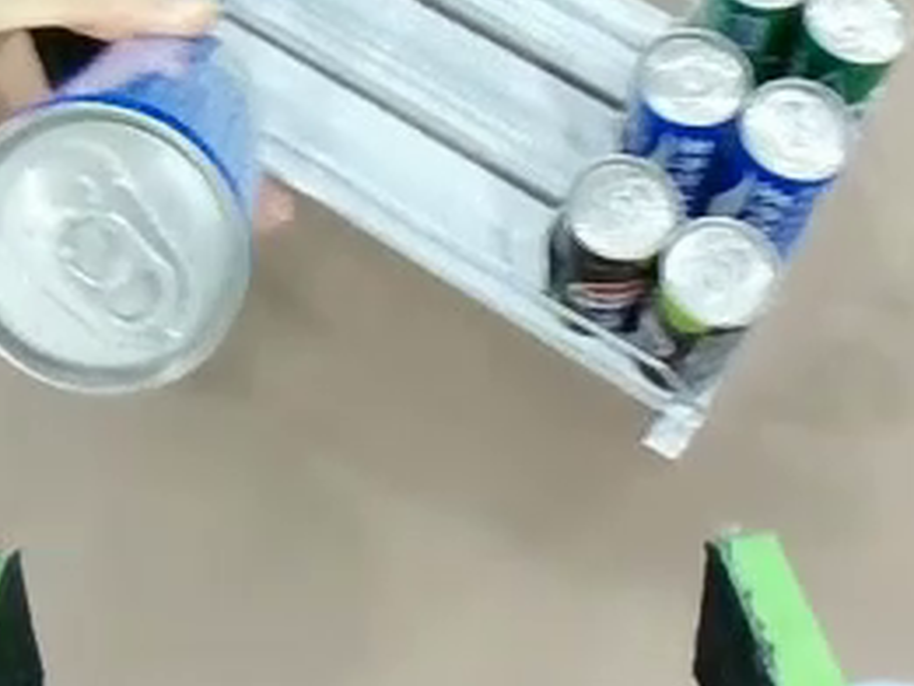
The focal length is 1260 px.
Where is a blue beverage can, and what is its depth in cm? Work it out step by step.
Location: (695, 78)
Edges: (632, 109), (738, 131)
Span in pixels = sqrt((738 - 632)^2 + (131 - 109)^2) = 108 px
Physical span: about 5.0 cm
Distance from the camera = focal length * physical span / span in pixels = 1260 * 5.0 / 108 = 58.3 cm
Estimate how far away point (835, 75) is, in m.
0.579
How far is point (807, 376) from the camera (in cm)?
64.2
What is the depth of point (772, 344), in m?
0.652
